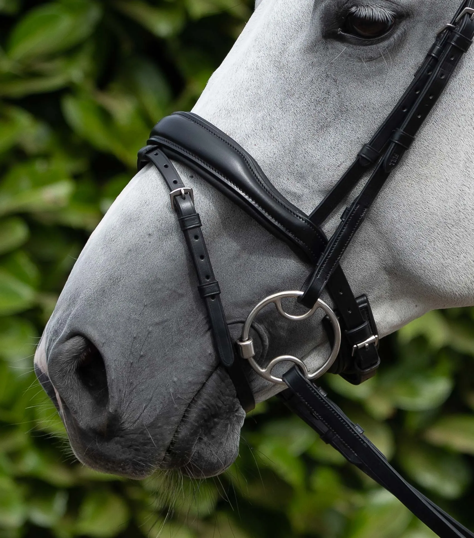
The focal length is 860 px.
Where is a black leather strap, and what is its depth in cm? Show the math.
Position in the image: (204, 275)
Edges: (157, 148), (249, 408)
Size in the image = sqrt((249 - 157)^2 + (408 - 148)^2) = 276 px
True size: about 21.1 cm
Depth = focal length * true size / size in the image = 860 * 21.1 / 276 = 65.7 cm
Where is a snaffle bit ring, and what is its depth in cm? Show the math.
Position in the image: (267, 370)
Edges: (238, 347), (340, 328)
Size in the image = sqrt((340 - 238)^2 + (347 - 328)^2) = 104 px
True size: about 8.1 cm
Depth = focal length * true size / size in the image = 860 * 8.1 / 104 = 67.0 cm
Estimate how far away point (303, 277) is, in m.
0.670
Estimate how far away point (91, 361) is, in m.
0.674
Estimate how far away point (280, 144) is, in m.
0.652
